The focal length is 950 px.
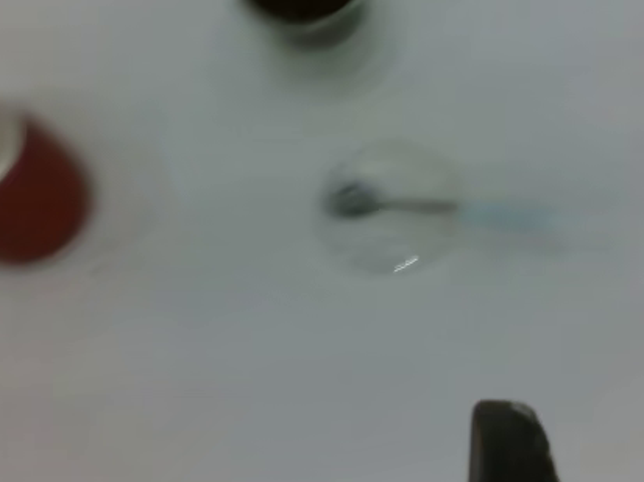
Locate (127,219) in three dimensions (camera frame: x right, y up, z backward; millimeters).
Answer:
(-125, 14, -606)

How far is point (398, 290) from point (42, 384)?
0.219 meters

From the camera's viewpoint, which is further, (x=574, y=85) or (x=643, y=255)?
(x=574, y=85)

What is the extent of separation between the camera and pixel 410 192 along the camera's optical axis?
1.880 ft

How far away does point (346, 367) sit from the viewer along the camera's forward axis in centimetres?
53.7

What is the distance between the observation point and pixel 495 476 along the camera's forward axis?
103 millimetres

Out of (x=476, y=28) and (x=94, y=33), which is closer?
(x=476, y=28)

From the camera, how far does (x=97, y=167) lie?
627 mm

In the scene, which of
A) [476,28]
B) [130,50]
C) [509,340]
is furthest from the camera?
[130,50]

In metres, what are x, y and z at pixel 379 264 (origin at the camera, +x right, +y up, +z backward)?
(0.034, -0.014, -0.558)

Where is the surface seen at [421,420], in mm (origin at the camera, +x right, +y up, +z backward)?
(54, -97, -517)

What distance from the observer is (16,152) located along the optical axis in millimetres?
535

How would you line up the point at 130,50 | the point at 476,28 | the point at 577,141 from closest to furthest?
the point at 577,141 < the point at 476,28 < the point at 130,50

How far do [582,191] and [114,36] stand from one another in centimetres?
34.1

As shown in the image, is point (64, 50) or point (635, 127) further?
point (64, 50)

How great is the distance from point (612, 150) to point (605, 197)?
31 millimetres

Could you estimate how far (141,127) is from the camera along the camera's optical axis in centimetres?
63.3

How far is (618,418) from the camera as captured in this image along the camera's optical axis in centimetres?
49.6

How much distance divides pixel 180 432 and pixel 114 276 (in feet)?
0.362

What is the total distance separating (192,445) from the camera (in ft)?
1.765

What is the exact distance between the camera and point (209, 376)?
552 millimetres

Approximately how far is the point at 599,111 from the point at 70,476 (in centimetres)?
37.5

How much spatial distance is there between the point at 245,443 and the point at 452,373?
121 mm
